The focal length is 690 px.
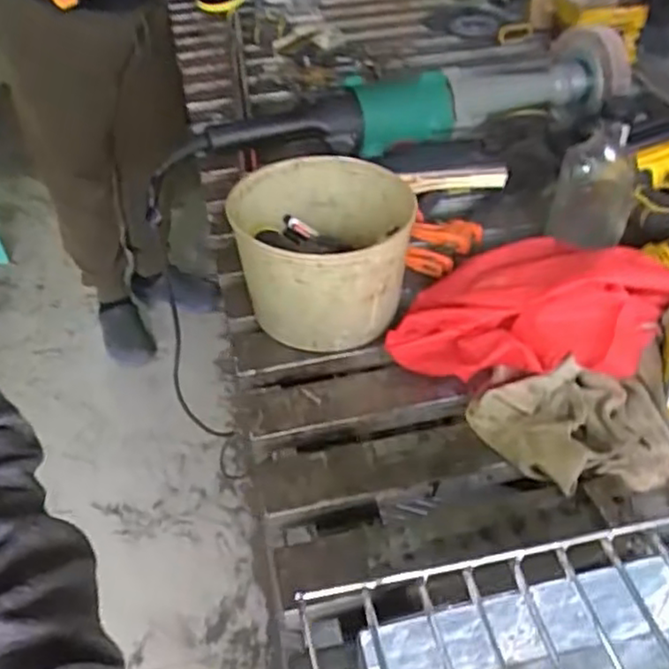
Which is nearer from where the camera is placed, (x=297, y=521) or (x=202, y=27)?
(x=297, y=521)

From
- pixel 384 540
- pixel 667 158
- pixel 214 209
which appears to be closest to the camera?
pixel 384 540

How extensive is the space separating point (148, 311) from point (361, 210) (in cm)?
137.5

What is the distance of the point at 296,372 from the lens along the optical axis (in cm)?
62.2

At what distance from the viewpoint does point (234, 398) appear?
178.6 cm

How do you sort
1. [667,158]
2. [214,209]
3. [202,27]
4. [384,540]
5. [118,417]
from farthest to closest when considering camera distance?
[118,417]
[202,27]
[214,209]
[667,158]
[384,540]

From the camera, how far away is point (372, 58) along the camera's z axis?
109.7 cm

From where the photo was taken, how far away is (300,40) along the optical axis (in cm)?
113.8

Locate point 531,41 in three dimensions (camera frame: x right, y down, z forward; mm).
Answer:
(331, -491, 1158)

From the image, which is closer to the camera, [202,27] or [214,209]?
[214,209]

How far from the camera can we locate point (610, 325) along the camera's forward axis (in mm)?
546

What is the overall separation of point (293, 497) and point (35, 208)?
2.171m

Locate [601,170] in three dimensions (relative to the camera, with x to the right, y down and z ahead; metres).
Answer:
(0.249, -0.152, 0.642)

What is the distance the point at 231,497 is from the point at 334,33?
98.6cm

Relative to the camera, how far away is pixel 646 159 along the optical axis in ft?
2.371

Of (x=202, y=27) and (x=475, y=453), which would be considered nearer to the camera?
(x=475, y=453)

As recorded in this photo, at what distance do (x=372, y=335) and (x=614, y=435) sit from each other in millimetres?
223

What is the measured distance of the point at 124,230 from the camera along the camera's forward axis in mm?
1924

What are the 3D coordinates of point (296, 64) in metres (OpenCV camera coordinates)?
(-0.061, -0.427, 1.091)

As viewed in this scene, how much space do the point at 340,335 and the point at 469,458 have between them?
0.513 ft

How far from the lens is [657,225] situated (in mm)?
680

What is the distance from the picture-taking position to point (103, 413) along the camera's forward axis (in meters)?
1.826

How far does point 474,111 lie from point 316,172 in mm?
283
